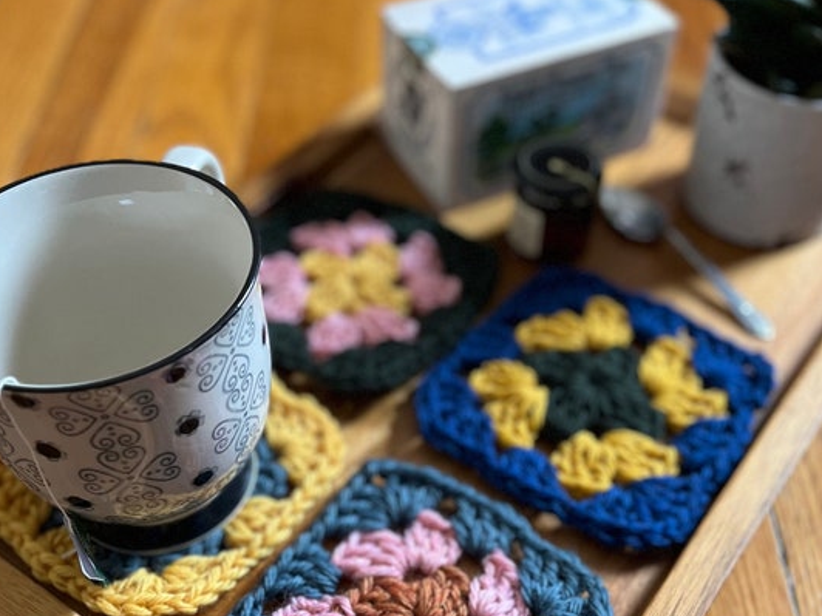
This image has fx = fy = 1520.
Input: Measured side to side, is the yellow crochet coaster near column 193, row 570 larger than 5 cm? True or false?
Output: true
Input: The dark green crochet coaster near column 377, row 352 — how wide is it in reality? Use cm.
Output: 9.1 cm
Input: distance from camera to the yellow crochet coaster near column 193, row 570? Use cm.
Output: 54.5 cm
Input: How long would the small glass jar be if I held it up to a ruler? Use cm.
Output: 5.1 cm
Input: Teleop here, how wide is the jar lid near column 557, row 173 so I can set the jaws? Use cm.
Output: 3.6 cm
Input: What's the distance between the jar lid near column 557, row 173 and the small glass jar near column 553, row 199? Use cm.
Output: 2.0 cm
